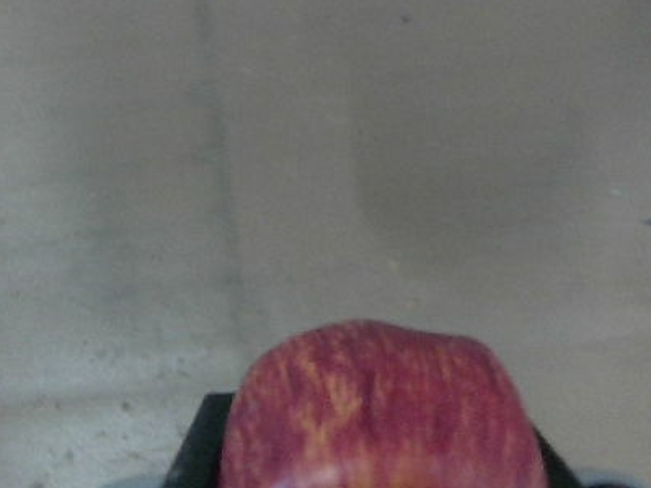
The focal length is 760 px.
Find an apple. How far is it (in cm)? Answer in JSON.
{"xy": [377, 436], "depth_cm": 12.3}
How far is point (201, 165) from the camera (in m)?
0.240
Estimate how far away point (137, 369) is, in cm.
24.7
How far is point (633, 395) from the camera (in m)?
0.244
